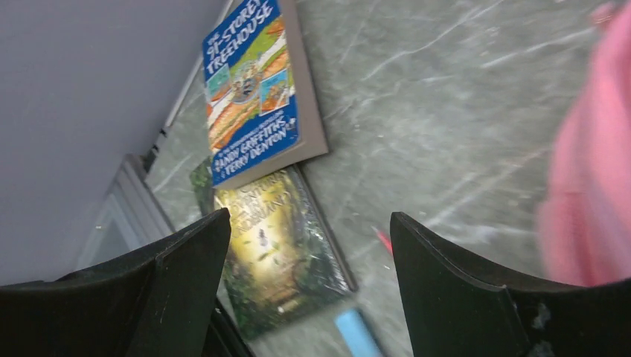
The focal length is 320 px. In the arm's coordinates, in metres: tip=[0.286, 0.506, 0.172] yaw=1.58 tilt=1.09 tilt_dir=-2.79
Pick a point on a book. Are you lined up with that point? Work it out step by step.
Book: pixel (266, 133)
Spot straight below the gripper: (411, 217)
Offset right in the image ≈ -0.123 m
Offset up in the image ≈ 0.079 m
Image right, in the arm's axes = (cos(yaw), sin(yaw)) = (cos(1.58), sin(1.58)) = (-0.009, 1.000)
Image up, in the arm's axes = (-sin(yaw), cos(yaw)) = (-1.000, -0.009)
Move = offset right × image right + offset up × image up = -0.123 × (-0.009, 1.000) + 0.079 × (-1.000, -0.009) = (-0.078, -0.124) m
New position = tip + move = (0.286, 0.506) + (-0.078, -0.124) = (0.208, 0.382) m
Distance to move = √((-0.078)² + (-0.124)²) = 0.146 m
Lined up (within 0.02 m)? 0.146 ≥ 0.02, so no
